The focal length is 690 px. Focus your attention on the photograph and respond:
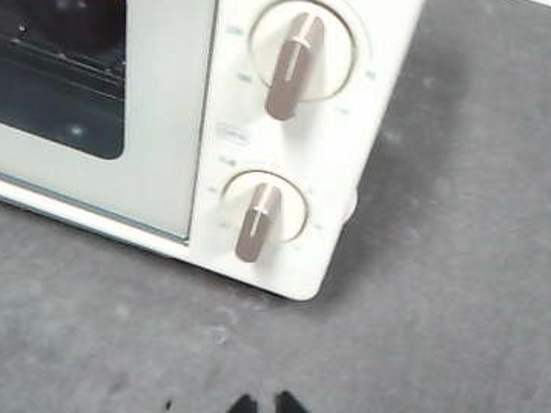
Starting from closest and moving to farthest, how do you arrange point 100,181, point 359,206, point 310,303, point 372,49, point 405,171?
point 372,49, point 100,181, point 310,303, point 359,206, point 405,171

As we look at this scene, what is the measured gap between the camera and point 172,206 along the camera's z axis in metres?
0.311

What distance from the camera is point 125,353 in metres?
0.317

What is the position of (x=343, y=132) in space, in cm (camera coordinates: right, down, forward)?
(2.5, -2.7, 25.4)

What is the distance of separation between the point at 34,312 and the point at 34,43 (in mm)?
126

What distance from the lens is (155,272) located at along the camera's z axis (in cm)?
35.6

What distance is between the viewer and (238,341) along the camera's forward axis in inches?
13.14

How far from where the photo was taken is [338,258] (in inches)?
15.23

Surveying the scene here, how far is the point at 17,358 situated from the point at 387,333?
0.180 metres

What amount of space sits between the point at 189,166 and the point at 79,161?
56 mm

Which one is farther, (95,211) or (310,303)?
(310,303)

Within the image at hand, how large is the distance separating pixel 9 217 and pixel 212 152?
14.6 centimetres

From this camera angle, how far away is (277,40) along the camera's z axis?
0.236 meters

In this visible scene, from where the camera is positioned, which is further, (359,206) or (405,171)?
(405,171)

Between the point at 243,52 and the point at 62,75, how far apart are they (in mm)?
84

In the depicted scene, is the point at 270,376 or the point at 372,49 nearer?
the point at 372,49

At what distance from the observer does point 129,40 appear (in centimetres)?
25.9

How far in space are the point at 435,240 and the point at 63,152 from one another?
219 mm

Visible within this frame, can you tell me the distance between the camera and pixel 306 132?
25.9 cm

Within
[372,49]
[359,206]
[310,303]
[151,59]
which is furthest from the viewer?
[359,206]

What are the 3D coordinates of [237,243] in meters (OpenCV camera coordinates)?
(-0.016, 0.015, 0.284)

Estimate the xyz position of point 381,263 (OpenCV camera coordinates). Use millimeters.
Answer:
(60, 32, 390)

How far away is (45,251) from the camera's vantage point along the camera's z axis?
0.352 metres
